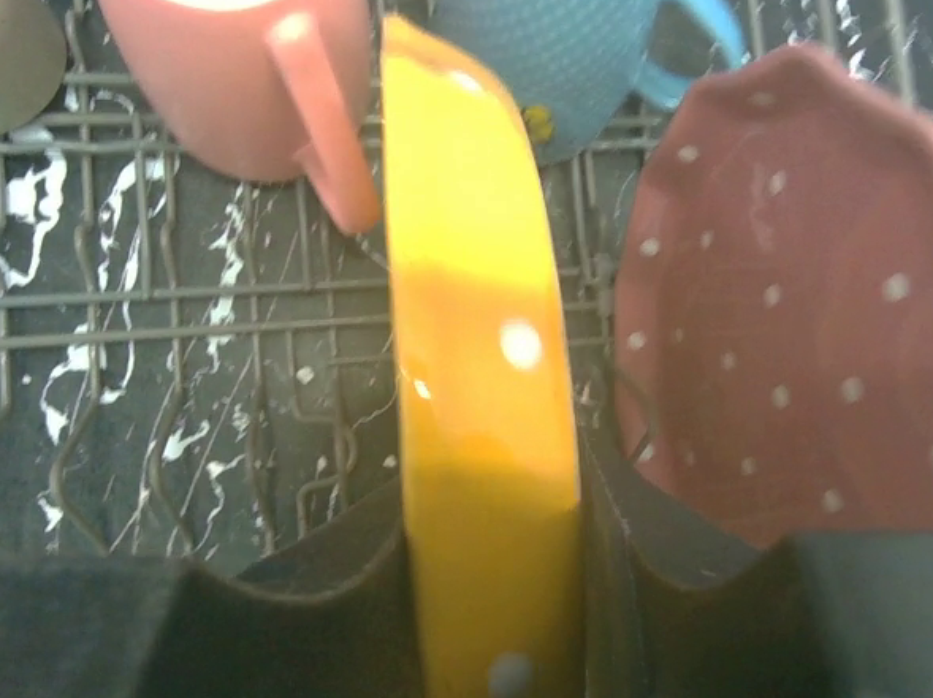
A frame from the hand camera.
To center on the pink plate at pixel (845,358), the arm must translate right.
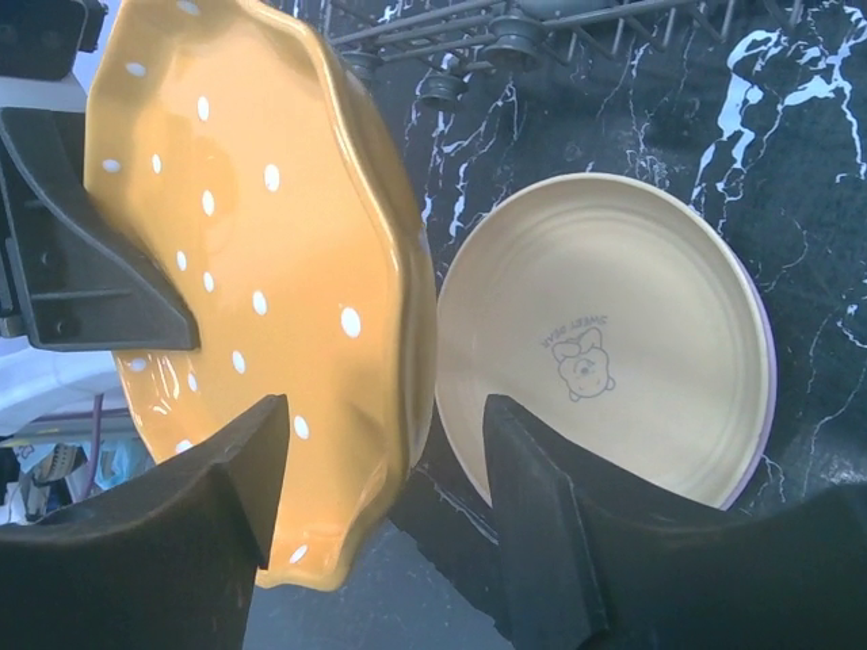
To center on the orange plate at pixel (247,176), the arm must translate left.
